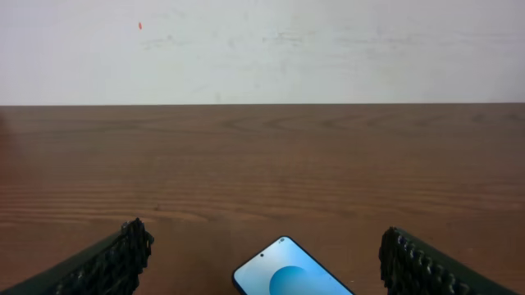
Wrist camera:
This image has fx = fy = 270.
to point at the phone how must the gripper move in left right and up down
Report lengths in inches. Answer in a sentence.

To center the phone on the tool axis, the gripper moves 0.7 inches right and 5.7 inches down.

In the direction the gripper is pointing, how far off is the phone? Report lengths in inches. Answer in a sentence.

For the fingertips to be even with the phone, the arm must advance 4.1 inches.

